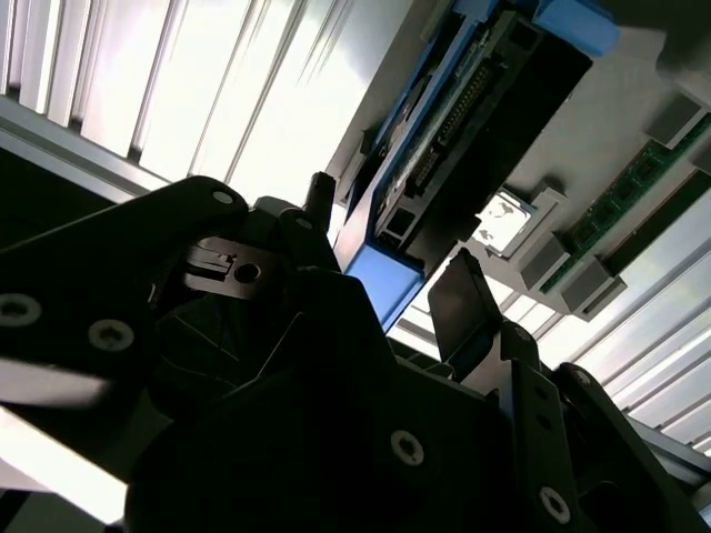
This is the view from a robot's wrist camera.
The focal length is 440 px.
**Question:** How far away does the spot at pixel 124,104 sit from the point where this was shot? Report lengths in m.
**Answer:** about 0.270 m

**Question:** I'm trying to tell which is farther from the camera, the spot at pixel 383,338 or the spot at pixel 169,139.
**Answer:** the spot at pixel 169,139

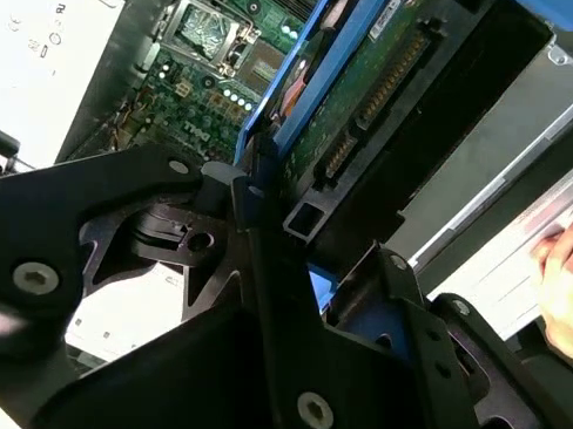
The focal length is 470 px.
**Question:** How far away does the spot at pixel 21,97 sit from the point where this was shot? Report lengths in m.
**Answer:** about 0.276 m

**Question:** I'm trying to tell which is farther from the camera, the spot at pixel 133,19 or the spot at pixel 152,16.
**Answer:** the spot at pixel 152,16

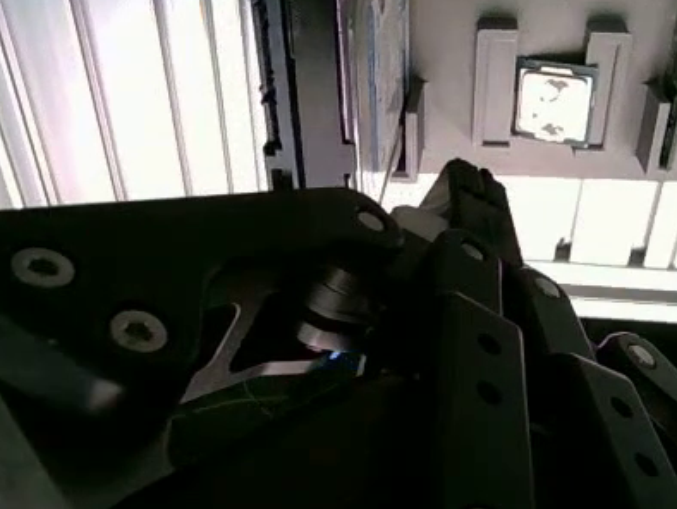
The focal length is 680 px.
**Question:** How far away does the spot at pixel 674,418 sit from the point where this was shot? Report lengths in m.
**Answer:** about 0.105 m

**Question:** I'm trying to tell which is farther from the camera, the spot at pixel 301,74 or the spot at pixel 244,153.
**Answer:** the spot at pixel 244,153

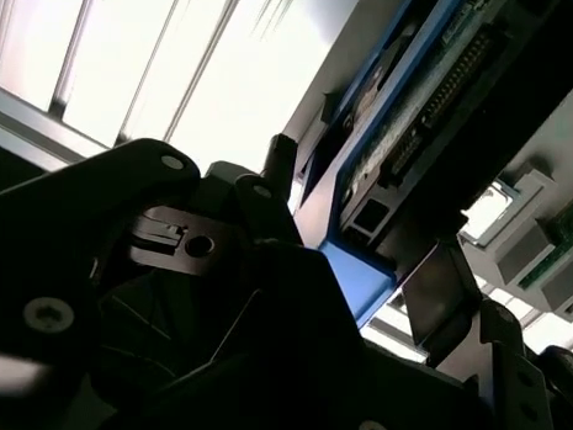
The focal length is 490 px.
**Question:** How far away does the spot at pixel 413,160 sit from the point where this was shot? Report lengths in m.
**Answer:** about 0.108 m

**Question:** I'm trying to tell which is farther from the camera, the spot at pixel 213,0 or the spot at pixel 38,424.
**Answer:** the spot at pixel 213,0

